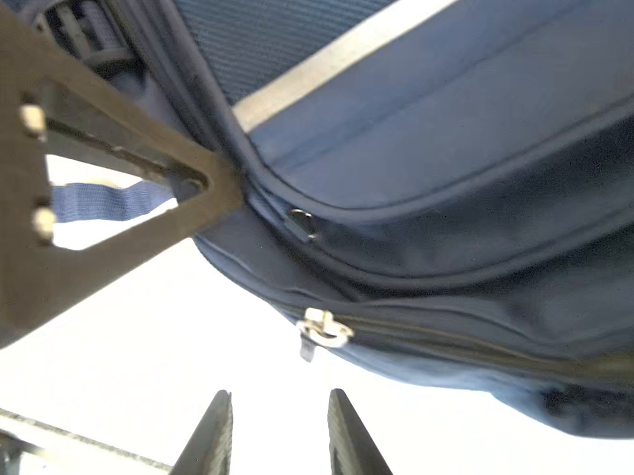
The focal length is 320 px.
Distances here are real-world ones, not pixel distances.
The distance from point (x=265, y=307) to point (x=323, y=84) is 5.2 inches.
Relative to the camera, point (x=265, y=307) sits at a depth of 7.7 inches.
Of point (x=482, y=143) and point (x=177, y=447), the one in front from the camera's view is point (x=482, y=143).
